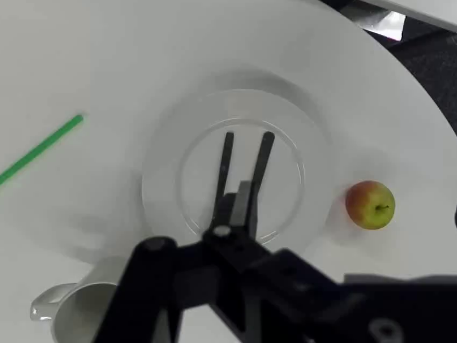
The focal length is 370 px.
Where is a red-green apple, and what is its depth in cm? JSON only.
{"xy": [371, 205], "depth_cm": 49.9}
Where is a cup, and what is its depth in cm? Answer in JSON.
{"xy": [83, 312], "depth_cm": 41.3}
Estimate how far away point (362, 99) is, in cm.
53.7
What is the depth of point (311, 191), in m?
0.52
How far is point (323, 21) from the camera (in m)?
0.51
